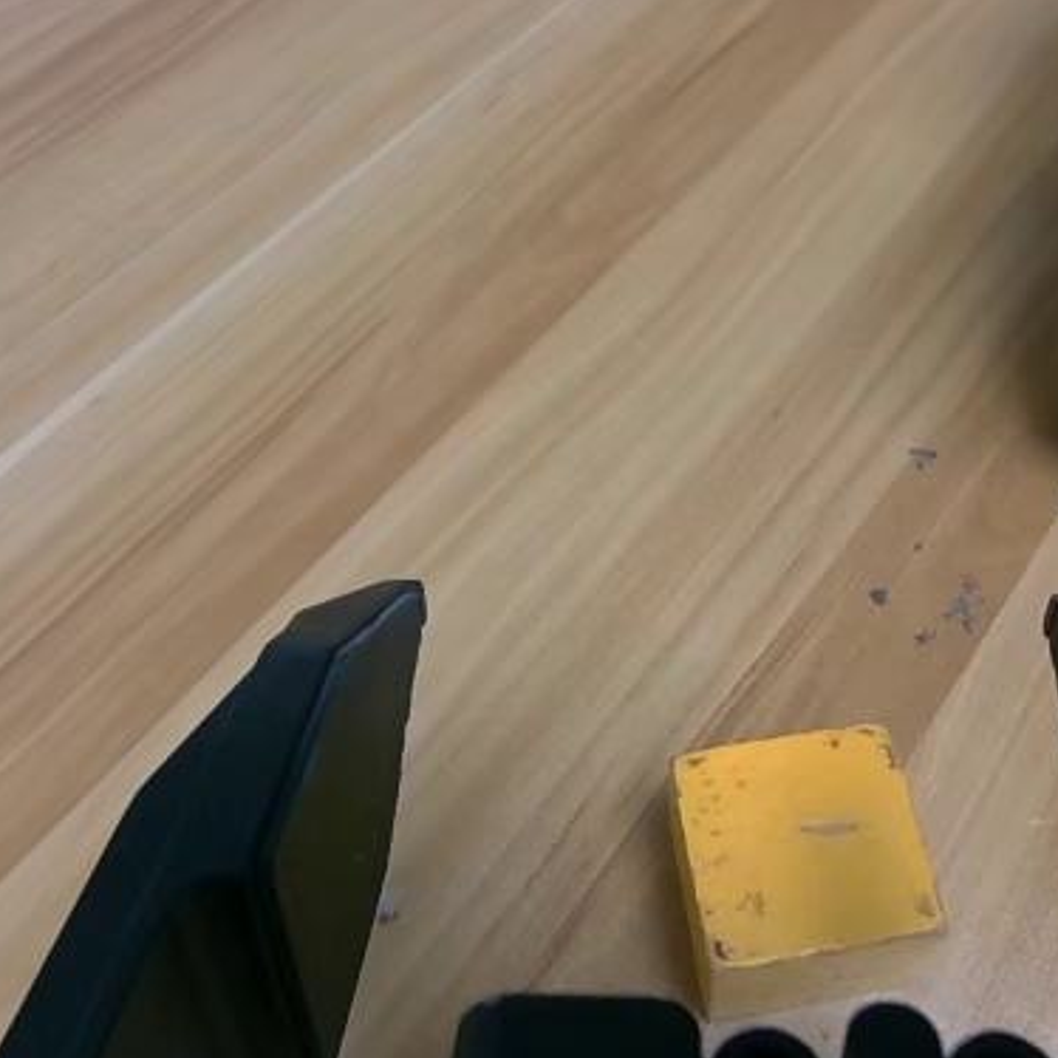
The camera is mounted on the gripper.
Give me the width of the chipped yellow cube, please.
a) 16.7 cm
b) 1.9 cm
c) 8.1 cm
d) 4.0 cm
d) 4.0 cm
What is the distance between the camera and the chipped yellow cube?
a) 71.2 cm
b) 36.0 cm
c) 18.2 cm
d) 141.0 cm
c) 18.2 cm
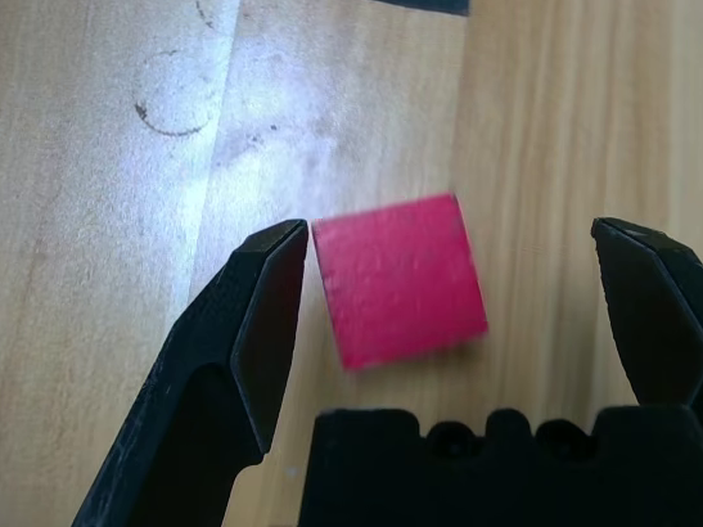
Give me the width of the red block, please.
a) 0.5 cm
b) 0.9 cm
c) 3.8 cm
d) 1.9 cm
c) 3.8 cm
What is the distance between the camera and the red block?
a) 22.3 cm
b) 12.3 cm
b) 12.3 cm
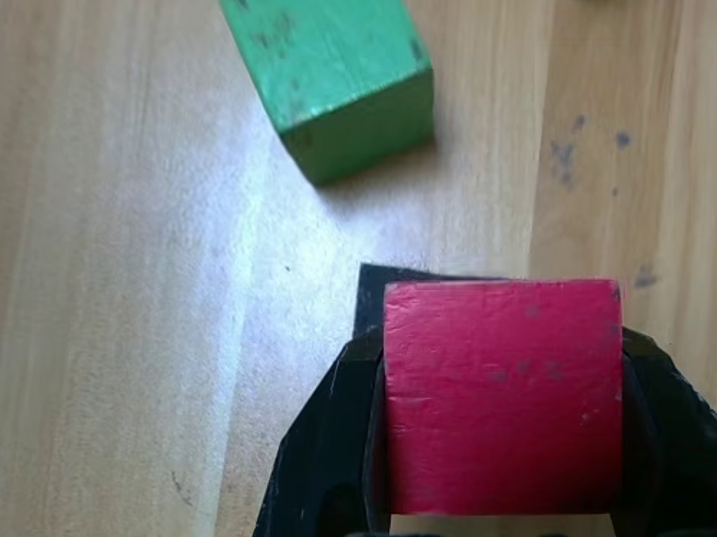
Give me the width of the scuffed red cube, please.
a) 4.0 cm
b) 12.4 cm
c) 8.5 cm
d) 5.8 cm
a) 4.0 cm
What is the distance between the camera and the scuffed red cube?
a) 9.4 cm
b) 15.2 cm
a) 9.4 cm
